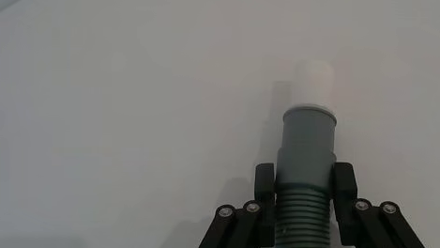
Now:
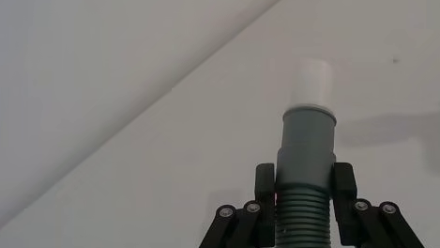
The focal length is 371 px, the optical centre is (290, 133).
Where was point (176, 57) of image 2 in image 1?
out of view
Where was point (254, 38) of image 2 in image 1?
out of view
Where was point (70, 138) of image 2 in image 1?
out of view
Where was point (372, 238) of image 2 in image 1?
on the gripper
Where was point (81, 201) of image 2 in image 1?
out of view
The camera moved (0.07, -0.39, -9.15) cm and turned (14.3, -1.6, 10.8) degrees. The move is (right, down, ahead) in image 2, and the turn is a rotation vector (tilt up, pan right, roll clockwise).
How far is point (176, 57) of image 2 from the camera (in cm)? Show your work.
Same point in image 1: out of view, so can't triangulate
Depth by eye ≈ 35.1 cm
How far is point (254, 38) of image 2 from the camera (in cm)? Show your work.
Same point in image 1: out of view, so can't triangulate
Depth by eye ≈ 34.7 cm
